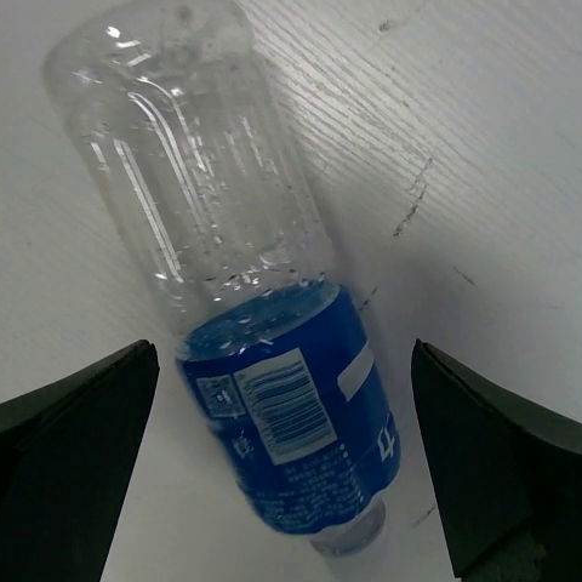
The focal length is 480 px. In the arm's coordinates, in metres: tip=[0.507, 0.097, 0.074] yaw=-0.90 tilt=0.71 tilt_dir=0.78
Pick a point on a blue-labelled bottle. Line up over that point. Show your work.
Blue-labelled bottle: at (159, 90)
Spot straight below the gripper: (283, 351)
Gap right in the image ≈ -0.055 m
Gap up in the image ≈ 0.090 m
Image right, in the arm's axes = (cos(yaw), sin(yaw)) = (cos(-0.90), sin(-0.90)) = (0.622, -0.783)
Image up, in the arm's axes = (-sin(yaw), cos(yaw)) = (0.783, 0.622)
Move = gap right · image right + gap up · image up = -0.055 · (0.622, -0.783) + 0.090 · (0.783, 0.622) = (0.036, 0.099) m
New position = tip + move = (0.507, 0.097) + (0.036, 0.099) = (0.543, 0.196) m
Distance to move = √(0.036² + 0.099²) = 0.105 m
Lined up to begin with (within 0.02 m)? 0.105 ≥ 0.02, so no
